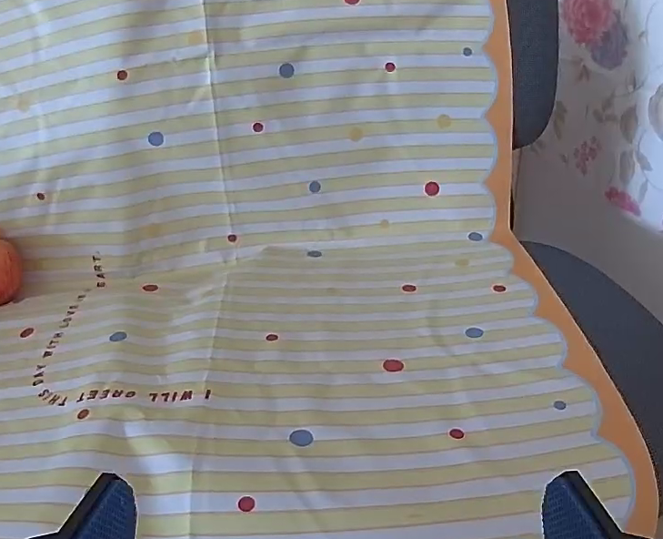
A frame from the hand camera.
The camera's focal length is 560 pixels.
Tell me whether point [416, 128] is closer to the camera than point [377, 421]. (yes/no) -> No
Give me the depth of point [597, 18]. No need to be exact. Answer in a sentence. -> Point [597, 18] sits 70 centimeters from the camera.
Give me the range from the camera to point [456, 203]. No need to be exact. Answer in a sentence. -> From where the picture was taken, point [456, 203] is about 58 centimeters away.
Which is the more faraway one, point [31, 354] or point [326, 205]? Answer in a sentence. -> For point [31, 354] versus point [326, 205], the deeper object is point [326, 205].
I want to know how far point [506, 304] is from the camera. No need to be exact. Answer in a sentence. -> The z-distance from the camera to point [506, 304] is 47 centimeters.
